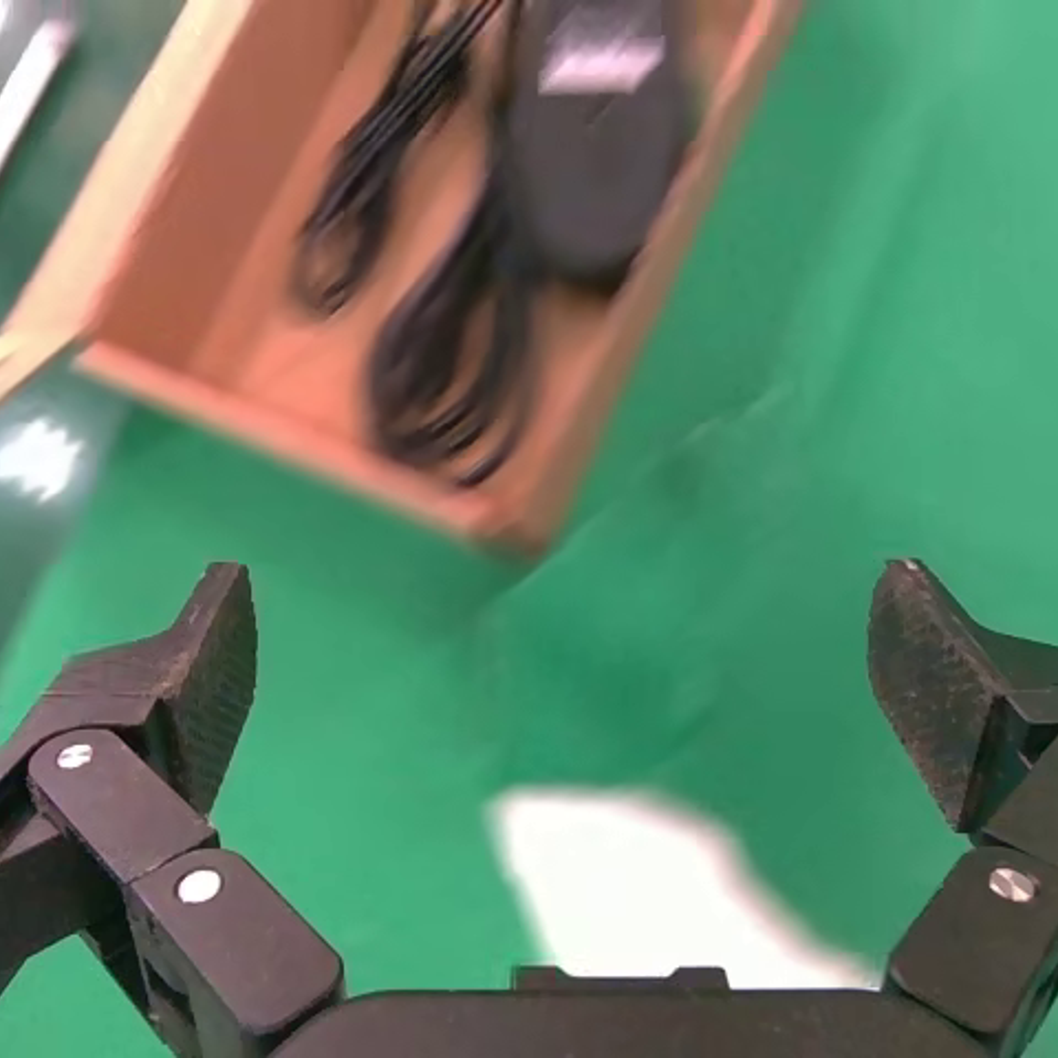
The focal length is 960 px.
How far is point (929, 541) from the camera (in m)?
0.286
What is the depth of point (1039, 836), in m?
0.090
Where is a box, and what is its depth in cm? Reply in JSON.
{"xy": [228, 329], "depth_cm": 37.4}
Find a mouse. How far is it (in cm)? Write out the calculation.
Pixel: (594, 133)
Opposite edges: (508, 142), (691, 142)
Size in the image = 691 - 508 = 183 px
True size: about 6.3 cm
Distance = focal length * true size / size in the image = 960 * 6.3 / 183 = 33.0 cm
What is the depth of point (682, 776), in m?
0.293
